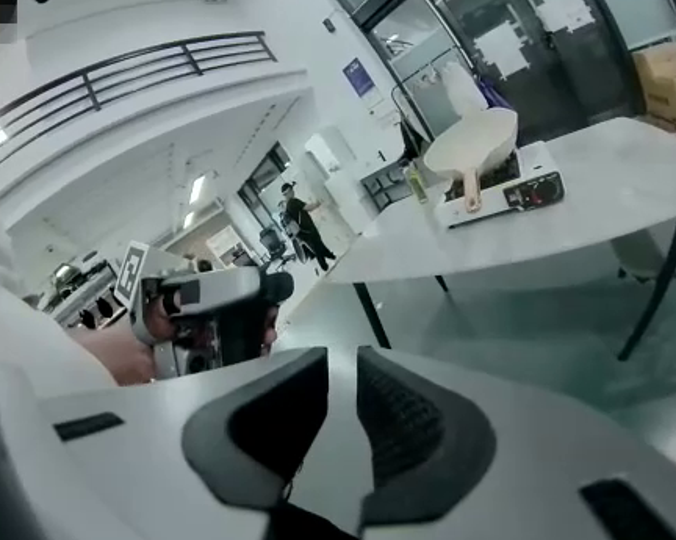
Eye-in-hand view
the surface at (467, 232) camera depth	0.58m.
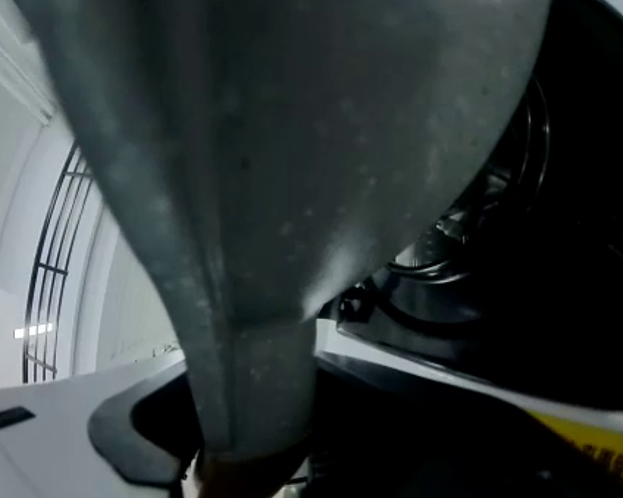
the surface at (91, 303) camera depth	1.70m.
